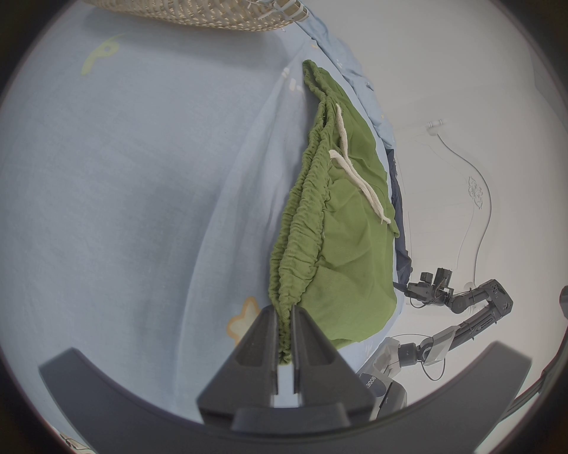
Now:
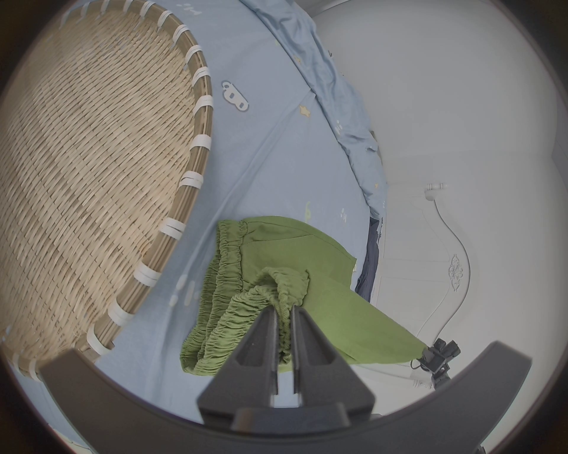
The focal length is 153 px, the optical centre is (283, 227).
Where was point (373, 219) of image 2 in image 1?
[387, 149]
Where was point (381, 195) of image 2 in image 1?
[388, 128]
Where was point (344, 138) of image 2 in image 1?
[345, 72]
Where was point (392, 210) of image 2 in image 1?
[401, 151]
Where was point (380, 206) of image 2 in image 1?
[390, 139]
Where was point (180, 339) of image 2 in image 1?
[286, 111]
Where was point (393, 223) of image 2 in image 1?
[405, 162]
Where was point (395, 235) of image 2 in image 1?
[411, 172]
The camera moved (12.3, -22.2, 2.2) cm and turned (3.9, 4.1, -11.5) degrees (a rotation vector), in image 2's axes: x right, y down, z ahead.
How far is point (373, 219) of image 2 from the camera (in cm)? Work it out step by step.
In image 1: (387, 149)
Lens distortion: too large to triangulate
Depth ≈ 73.8 cm
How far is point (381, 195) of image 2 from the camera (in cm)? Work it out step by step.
In image 1: (388, 128)
Lens distortion: too large to triangulate
Depth ≈ 73.4 cm
